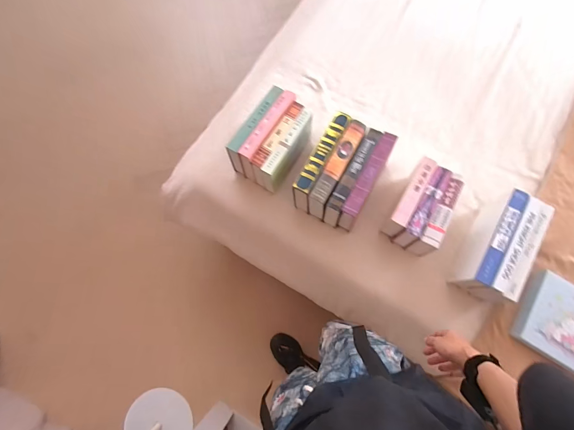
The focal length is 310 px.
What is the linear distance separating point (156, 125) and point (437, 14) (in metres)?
1.59

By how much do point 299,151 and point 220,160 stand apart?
0.28 m

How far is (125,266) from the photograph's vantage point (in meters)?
2.10

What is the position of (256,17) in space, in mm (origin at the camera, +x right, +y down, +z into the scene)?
(-191, -1231, 1923)

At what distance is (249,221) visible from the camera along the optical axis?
3.543 ft

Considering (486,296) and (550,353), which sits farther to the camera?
(486,296)

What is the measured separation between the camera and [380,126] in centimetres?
109.7

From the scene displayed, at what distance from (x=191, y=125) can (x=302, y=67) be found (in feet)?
3.00

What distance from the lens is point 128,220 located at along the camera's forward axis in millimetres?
2106

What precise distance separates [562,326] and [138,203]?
7.165 ft

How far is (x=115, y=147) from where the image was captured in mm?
2010

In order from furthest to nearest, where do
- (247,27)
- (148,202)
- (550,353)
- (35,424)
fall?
(148,202) > (247,27) > (35,424) > (550,353)

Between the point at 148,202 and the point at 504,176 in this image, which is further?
the point at 148,202

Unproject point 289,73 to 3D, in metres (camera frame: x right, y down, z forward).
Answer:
(0.008, -0.538, 1.176)

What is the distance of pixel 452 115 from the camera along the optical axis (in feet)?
3.54

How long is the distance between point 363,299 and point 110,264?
5.668 feet

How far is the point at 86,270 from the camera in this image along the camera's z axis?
193.1 centimetres

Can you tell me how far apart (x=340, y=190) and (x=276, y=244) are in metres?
0.36

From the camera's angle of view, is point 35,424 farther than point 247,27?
No

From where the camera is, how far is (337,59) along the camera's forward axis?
3.867 feet

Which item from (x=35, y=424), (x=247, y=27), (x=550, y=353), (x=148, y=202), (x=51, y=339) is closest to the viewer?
(x=550, y=353)

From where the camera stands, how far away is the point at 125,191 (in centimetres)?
207.1

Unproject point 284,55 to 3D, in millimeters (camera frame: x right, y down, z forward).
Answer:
(-12, -629, 1218)
